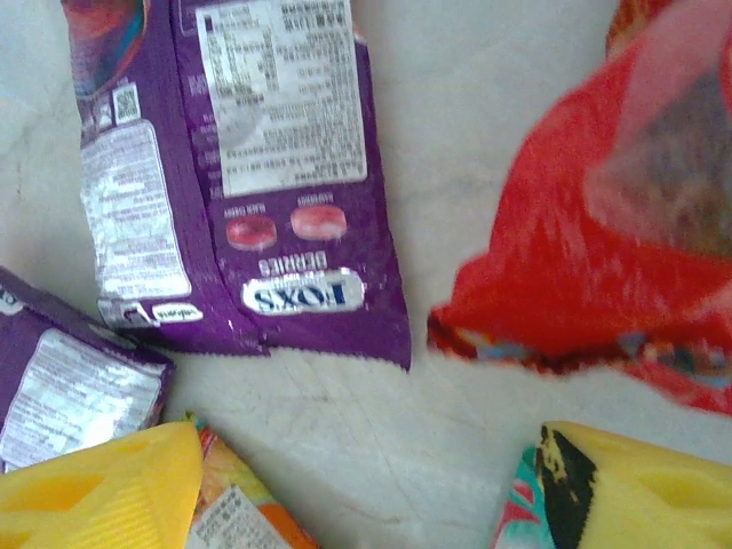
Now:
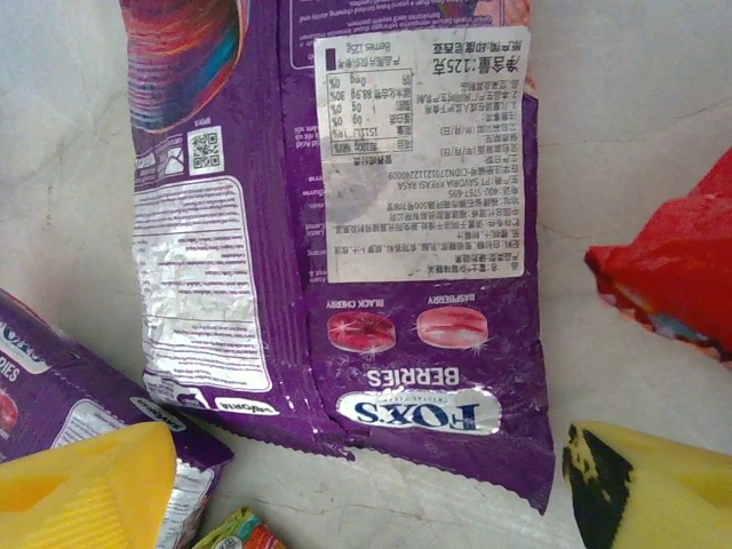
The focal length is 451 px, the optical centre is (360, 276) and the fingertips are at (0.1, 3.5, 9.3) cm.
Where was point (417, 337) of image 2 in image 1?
[293, 232]
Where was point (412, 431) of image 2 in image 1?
[305, 318]
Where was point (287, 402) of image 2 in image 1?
[205, 301]
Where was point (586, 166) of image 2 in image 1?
[414, 95]
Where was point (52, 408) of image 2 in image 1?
[24, 340]
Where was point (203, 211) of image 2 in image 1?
[128, 151]
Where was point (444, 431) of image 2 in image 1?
[326, 311]
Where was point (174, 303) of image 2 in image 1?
[113, 230]
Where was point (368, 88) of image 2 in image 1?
[238, 44]
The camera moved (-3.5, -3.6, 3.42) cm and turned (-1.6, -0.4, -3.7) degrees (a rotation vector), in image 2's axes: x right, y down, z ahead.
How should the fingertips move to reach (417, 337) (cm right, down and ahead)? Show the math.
Match in image 1: (293, 232)
Lens distortion: small
Corrected for the turn = (293, 232) rotated by (1.6, 0.4, 3.7) degrees = (299, 215)
Shift in y = 215 − 337 = -122 px
Pixels from centre = 215 − 276 = -61 px
Depth = (focal length × move down − pixels from centre × move ahead) ÷ shift = (451 × (-3.6) − (-61) × 3.42) ÷ (-122) = (-1623.6 − (-208.62)) ÷ (-122) = -1414.98 ÷ (-122) = 11.6 cm
Right of the camera = (x − centre x) × depth ÷ focal length = (417 − 360) × 11.6 ÷ 451 = 1.5 cm
Down from the camera = (y − centre y) × depth ÷ focal length = (337 − 276) × 11.6 ÷ 451 = 1.6 cm
From the fingertips = (right, down, depth) − fingertips = (1.5, 1.6, 11.6) − (0.1, 3.5, 9.3) = (1.4, -1.9, 2.3) cm
Between the fingers? no
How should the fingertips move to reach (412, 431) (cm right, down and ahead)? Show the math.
Match in image 1: (305, 318)
Lens distortion: small
Corrected for the turn = (305, 318) rotated by (1.6, 0.4, 3.7) degrees = (306, 302)
Shift in y = 302 − 431 = -129 px
Pixels from centre = 302 − 276 = 26 px
Depth = (focal length × move down − pixels from centre × move ahead) ÷ shift = (451 × (-3.6) − 26 × 3.42) ÷ (-129) = (-1623.6 − 88.92) ÷ (-129) = -1712.52 ÷ (-129) = 13.3 cm
Right of the camera = (x − centre x) × depth ÷ focal length = (412 − 360) × 13.3 ÷ 451 = 1.5 cm
Down from the camera = (y − centre y) × depth ÷ focal length = (431 − 276) × 13.3 ÷ 451 = 4.6 cm
From the fingertips = (right, down, depth) − fingertips = (1.5, 4.6, 13.3) − (0.1, 3.5, 9.3) = (1.4, 1.1, 4.0) cm
Between the fingers? no
